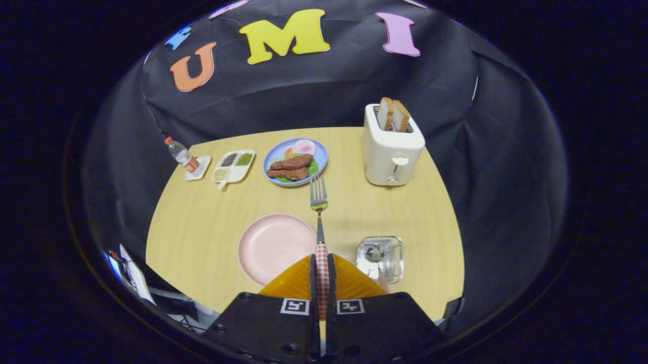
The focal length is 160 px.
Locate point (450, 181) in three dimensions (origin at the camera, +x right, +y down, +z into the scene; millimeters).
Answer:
(736, -32, 784)

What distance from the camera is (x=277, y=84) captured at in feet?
1.718

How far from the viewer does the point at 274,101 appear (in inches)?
23.25

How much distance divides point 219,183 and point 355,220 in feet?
1.553

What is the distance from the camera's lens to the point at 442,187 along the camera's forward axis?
0.409 m

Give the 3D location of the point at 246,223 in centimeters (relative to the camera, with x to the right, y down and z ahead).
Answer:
(-22.0, 11.7, 38.9)

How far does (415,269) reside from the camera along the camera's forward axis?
28.1 cm

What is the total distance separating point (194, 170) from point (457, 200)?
1.328m

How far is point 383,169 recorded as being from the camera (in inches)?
14.60

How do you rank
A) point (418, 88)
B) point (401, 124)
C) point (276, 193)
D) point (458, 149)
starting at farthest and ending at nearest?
point (458, 149) → point (418, 88) → point (276, 193) → point (401, 124)

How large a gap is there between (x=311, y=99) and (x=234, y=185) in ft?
1.633

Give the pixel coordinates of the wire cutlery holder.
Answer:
[380, 258]

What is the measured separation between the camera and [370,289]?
3.04 inches

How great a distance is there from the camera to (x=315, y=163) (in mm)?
495

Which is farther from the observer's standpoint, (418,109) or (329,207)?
(418,109)

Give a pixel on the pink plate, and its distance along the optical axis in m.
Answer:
(271, 245), 0.342 m

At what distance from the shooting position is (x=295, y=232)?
360 mm

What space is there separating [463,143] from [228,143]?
3.845 ft

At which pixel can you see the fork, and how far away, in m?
[319,207], 0.191 m

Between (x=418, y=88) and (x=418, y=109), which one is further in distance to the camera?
(x=418, y=109)
